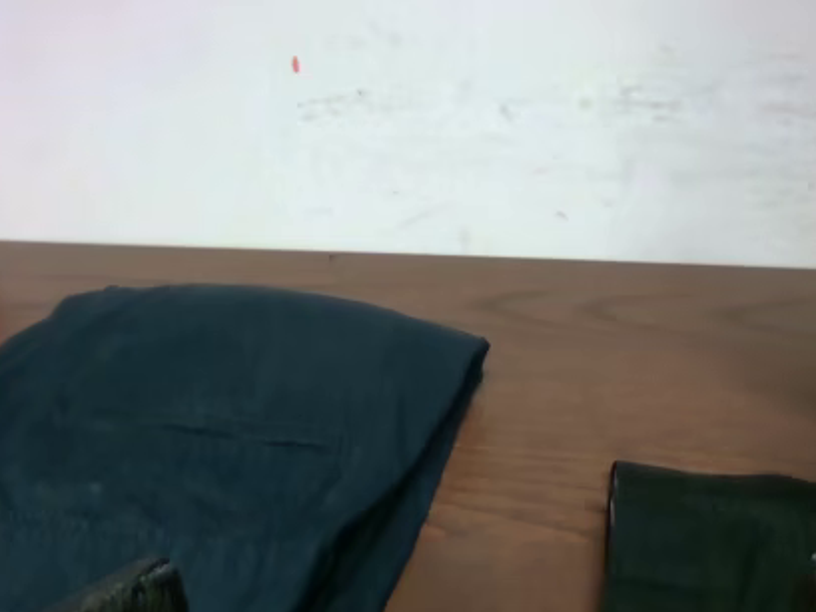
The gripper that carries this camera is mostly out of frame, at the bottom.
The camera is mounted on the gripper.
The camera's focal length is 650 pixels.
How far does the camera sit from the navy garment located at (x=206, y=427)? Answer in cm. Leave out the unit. 31.6
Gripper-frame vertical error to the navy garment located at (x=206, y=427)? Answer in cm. 9.7 down
